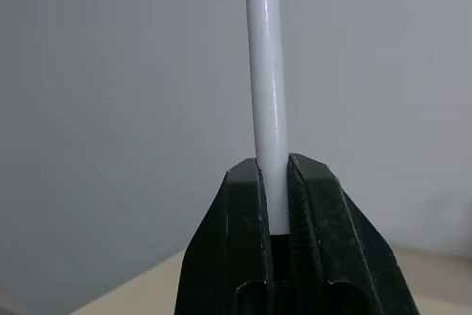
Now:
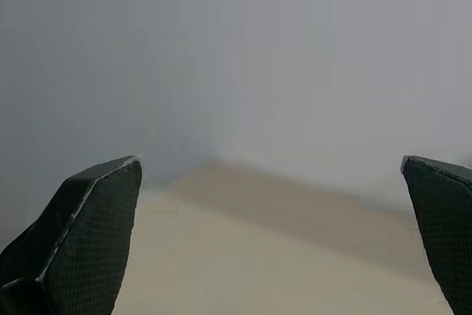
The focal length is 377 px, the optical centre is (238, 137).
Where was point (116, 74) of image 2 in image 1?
[154, 142]
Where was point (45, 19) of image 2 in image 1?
[87, 97]
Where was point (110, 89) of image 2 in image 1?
[148, 155]
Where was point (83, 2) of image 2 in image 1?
[124, 80]
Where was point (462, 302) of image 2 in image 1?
on the gripper
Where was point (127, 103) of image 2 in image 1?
[164, 167]
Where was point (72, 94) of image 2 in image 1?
[111, 163]
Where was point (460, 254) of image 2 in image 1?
on the gripper
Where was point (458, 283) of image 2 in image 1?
on the gripper
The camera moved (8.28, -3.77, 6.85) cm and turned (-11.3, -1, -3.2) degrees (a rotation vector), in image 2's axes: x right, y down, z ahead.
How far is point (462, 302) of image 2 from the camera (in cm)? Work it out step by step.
Same point in image 1: it moves with the camera, so can't triangulate
Depth ≈ 7.4 cm
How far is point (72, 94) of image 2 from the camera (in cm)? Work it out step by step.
Same point in image 1: (111, 163)
Lens distortion: small
With the camera's turn undone = (111, 163) rotated by (11.3, 1, 3.2) degrees = (118, 81)
Parallax in x = 118 - 72 = 46 px
Pixels from centre = 118 - 238 = -120 px
Depth = (focal length × move right - pixels from centre × move ahead) / parallax = (377 × 8.28 - (-120) × 6.85) / 46 = (3121.56 - (-822)) / 46 = 3943.56 / 46 = 85.7 cm
